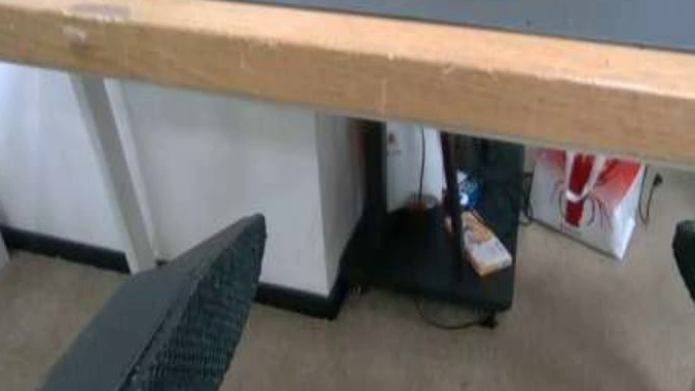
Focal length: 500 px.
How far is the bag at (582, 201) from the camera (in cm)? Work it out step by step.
Actual size ≈ 28.9 cm
Edge pixels: (530, 192), (636, 211)
Size in pixels = √((636 - 530)² + (211 - 192)²) = 108 px
Depth = focal length · actual size / size in pixels = 500 · 28.9 / 108 = 133.8 cm
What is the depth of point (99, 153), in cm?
100.7
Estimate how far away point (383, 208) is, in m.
1.188
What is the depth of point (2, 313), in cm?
117.1
